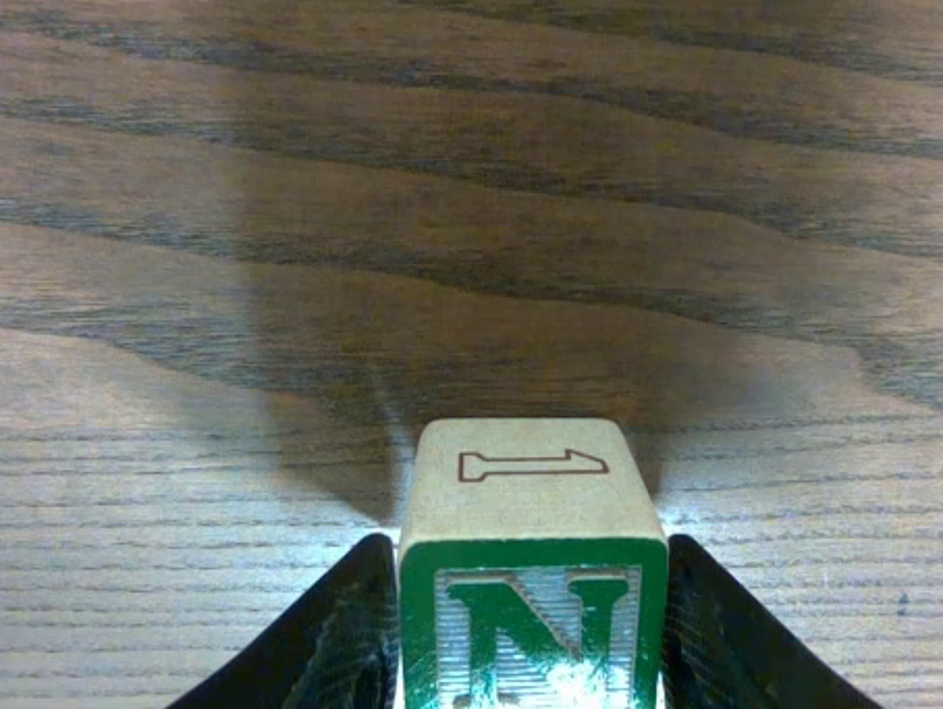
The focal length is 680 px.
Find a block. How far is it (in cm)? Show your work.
Position in the image: (530, 539)
Edges: (401, 564), (665, 564)
Apparent size = 665 - 401 = 264 px
Actual size: about 2.9 cm
Depth = focal length * actual size / apparent size = 680 * 2.9 / 264 = 7.5 cm
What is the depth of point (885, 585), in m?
0.114
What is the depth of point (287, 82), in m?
0.085
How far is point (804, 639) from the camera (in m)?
0.116
